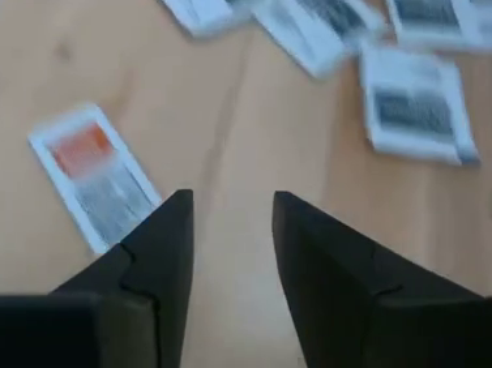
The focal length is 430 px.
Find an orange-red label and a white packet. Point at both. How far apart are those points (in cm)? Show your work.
Orange-red label: pixel (81, 152), depth ≈ 16.6 cm
White packet: pixel (95, 174), depth ≈ 16.3 cm
Offset across the image ≈ 1.1 cm
Depth offset = 16.6 − 16.3 = 0.3 cm
Total distance = √(offset across the image² + depth offset²) = √(1.1² + 0.3²) = 1.1 cm
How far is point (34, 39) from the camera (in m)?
0.186
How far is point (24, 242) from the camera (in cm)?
14.9
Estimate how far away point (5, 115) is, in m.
0.169
